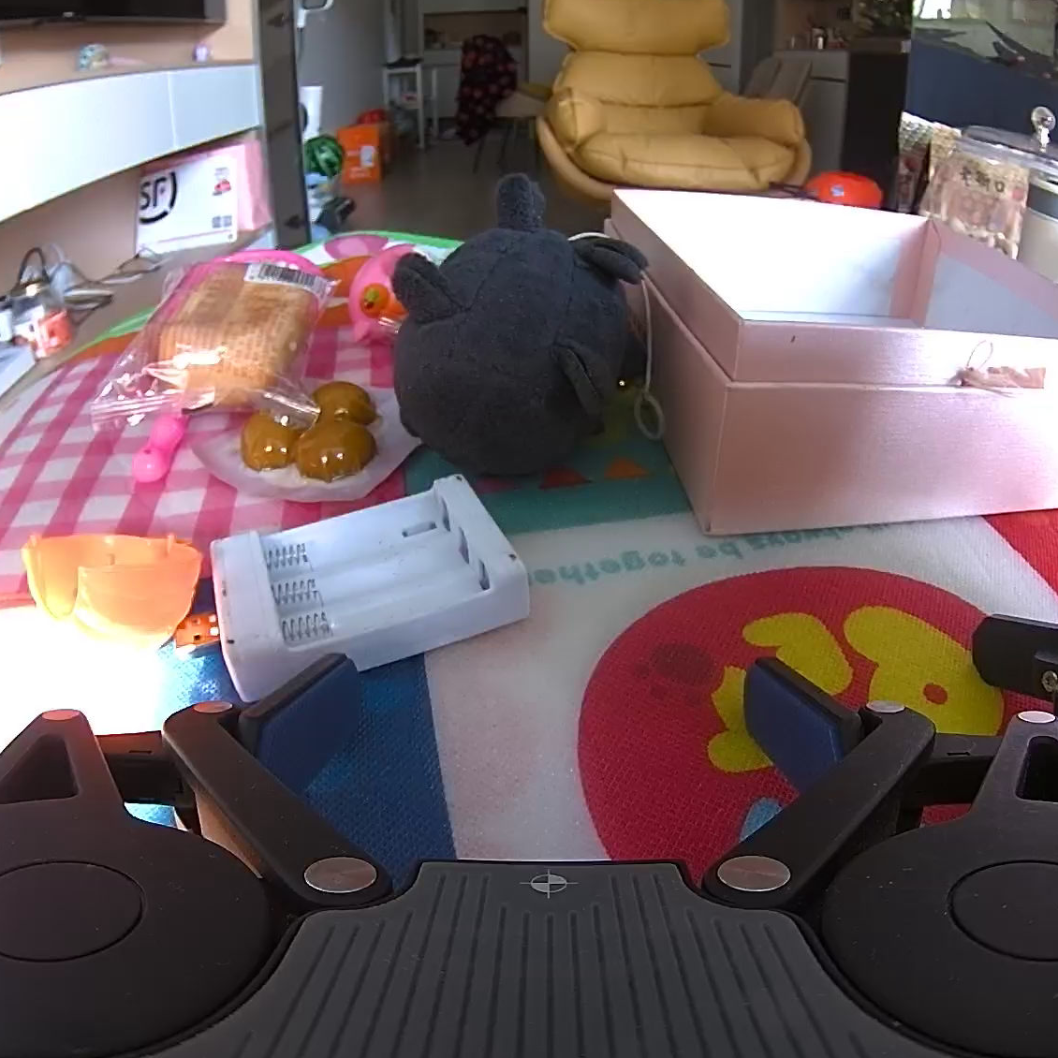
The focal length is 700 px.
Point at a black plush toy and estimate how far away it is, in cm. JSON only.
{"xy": [507, 352], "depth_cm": 19.7}
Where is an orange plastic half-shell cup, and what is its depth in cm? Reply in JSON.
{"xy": [110, 581], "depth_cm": 15.2}
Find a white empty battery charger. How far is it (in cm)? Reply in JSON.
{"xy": [367, 581], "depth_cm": 17.5}
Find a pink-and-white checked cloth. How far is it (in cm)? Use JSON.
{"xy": [58, 464], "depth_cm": 23.6}
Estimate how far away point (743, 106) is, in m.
1.825
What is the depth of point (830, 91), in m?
3.027
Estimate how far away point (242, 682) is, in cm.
14.9
